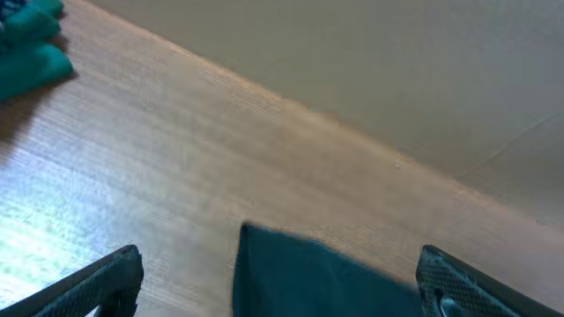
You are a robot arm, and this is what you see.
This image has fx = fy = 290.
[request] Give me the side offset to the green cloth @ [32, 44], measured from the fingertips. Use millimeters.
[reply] left 202 mm
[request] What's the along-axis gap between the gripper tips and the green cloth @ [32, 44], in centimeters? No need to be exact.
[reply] 17 cm
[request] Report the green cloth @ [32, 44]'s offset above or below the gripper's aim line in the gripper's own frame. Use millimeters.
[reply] up 55 mm
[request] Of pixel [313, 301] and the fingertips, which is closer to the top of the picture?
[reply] the fingertips
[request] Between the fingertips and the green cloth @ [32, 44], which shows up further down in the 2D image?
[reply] the fingertips
